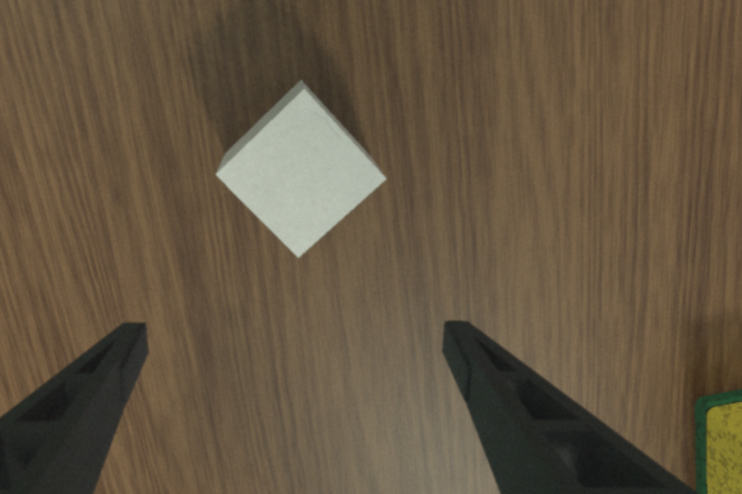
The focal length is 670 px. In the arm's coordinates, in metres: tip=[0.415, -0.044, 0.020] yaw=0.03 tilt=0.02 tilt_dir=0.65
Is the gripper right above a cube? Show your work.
Cube: pixel (299, 170)
Spot straight below the gripper: (290, 231)
Error right in the picture ~ 0.002 m
Error up in the picture ~ 0.026 m
Picture right, in the arm's axes = (cos(yaw), sin(yaw)) = (cos(0.03), sin(0.03)) = (1.000, 0.030)
Picture up, in the arm's axes = (-sin(yaw), cos(yaw)) = (-0.030, 1.000)
Move = error right * picture right + error up * picture up = 0.002 * (1.000, 0.030) + 0.026 * (-0.030, 1.000) = (0.001, 0.026) m
Goal = tip + move = (0.415, -0.044) + (0.001, 0.026) = (0.416, -0.018) m
Length of the move = sqrt(0.001**2 + 0.026**2) = 0.026 m
Lined up (within 0.02 m)? 0.026 >= 0.02, so no
